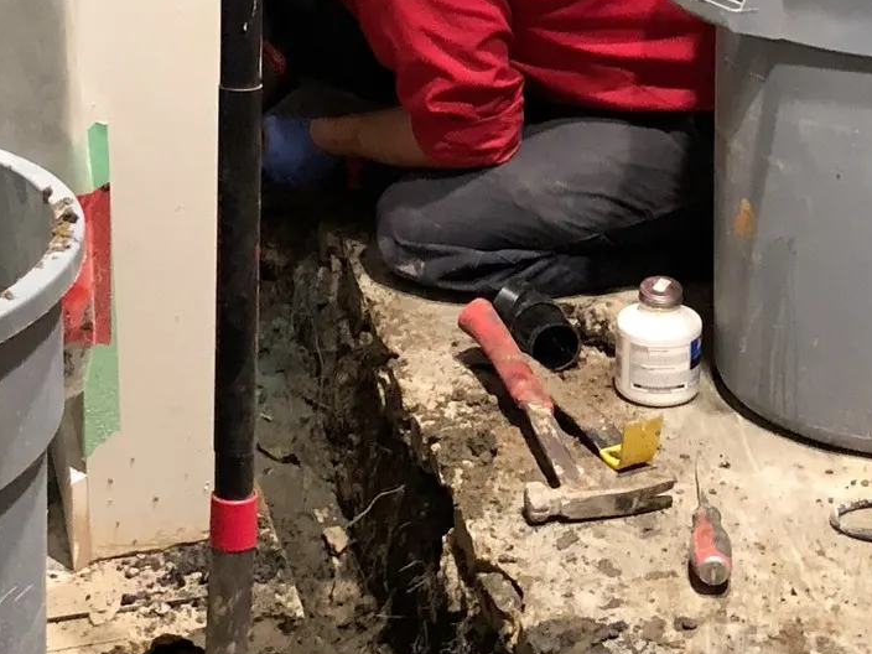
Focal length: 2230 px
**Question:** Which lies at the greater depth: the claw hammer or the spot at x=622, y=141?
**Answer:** The spot at x=622, y=141, it's more distant.

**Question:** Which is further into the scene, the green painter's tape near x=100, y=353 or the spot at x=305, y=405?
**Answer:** The spot at x=305, y=405 is further away.

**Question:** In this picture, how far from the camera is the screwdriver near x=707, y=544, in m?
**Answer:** It's roughly 2.27 m from the lens.

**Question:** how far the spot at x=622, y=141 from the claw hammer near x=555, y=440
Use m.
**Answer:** Just about 0.52 m.

